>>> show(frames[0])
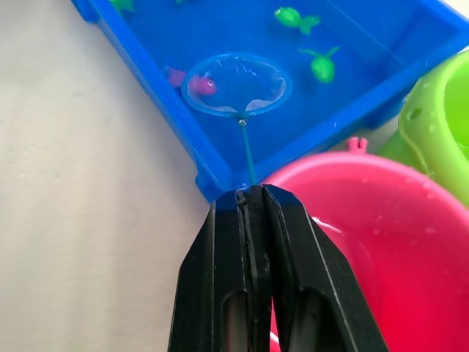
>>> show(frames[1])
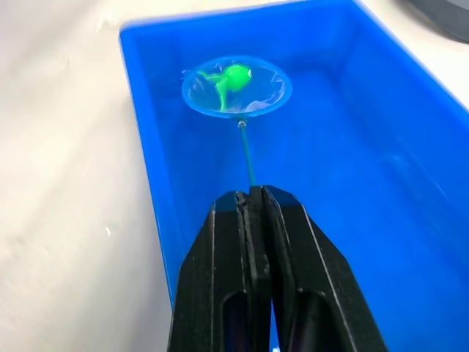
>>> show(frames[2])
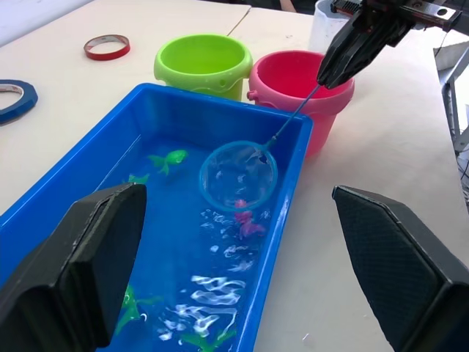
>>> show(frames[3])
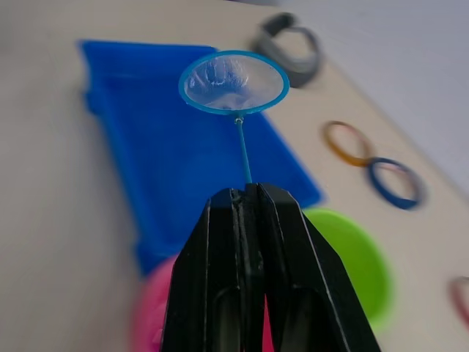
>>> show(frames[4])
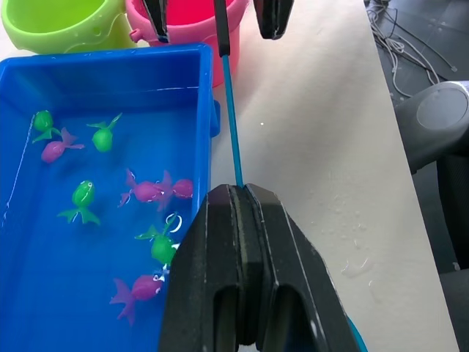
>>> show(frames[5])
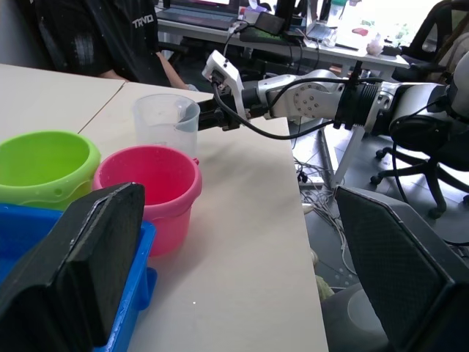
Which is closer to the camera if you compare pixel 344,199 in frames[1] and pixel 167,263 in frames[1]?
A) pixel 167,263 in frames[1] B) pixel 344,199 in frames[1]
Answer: A) pixel 167,263 in frames[1]
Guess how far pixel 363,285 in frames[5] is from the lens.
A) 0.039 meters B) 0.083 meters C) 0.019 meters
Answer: B) 0.083 meters
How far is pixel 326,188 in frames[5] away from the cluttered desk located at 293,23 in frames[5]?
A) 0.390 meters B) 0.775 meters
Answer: B) 0.775 meters
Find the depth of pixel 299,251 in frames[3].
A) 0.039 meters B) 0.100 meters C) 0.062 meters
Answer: C) 0.062 meters
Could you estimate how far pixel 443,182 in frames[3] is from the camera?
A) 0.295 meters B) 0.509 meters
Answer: B) 0.509 meters
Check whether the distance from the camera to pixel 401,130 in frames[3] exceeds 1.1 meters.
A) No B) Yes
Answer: A) No
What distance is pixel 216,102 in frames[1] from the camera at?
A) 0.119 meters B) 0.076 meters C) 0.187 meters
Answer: C) 0.187 meters
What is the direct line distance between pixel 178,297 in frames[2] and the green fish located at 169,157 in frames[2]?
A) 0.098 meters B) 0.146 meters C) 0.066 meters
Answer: B) 0.146 meters
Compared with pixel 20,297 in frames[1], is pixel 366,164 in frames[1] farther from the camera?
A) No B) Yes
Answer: B) Yes
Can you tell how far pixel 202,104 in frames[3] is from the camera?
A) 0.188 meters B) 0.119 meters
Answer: A) 0.188 meters
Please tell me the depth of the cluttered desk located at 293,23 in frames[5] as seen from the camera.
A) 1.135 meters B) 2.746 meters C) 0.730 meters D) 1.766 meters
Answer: A) 1.135 meters
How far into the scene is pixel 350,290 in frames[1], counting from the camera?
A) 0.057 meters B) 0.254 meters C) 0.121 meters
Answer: A) 0.057 meters
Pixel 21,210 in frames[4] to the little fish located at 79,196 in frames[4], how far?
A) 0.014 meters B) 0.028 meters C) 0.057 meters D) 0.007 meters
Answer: C) 0.057 meters
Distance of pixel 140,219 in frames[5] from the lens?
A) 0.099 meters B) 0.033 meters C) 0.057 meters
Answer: A) 0.099 meters
